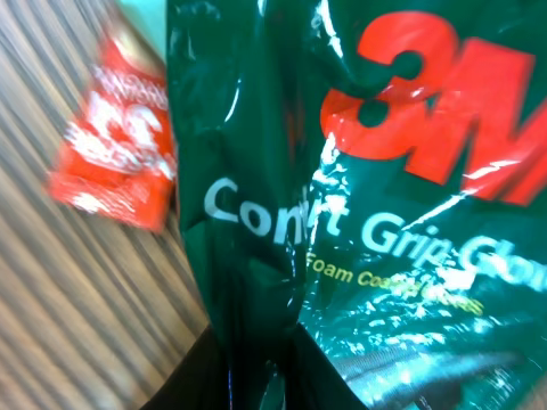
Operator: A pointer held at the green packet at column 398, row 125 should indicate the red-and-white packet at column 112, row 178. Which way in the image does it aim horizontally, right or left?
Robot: Left
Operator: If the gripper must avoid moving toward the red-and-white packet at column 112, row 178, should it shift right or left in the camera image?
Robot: Right
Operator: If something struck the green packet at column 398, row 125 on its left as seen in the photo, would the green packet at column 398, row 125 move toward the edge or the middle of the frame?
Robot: The edge
